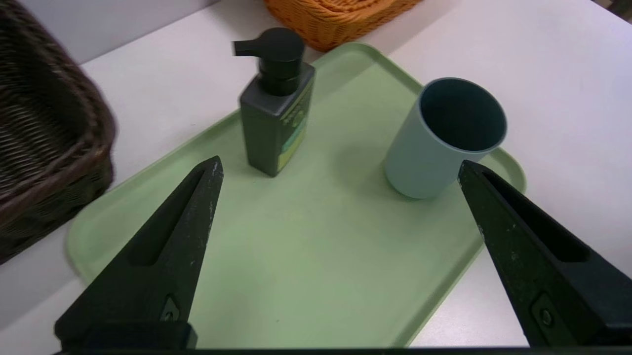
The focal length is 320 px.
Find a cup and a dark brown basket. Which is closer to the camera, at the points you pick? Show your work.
Cup: at (453, 129), depth ~ 29.3 cm
Dark brown basket: at (69, 171), depth ~ 20.1 cm
Depths: 20.1 < 29.3
Closer: dark brown basket
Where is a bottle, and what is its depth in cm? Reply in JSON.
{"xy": [275, 97], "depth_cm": 23.1}
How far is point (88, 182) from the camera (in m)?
0.24
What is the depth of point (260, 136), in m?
0.26
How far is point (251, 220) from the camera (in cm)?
29.6
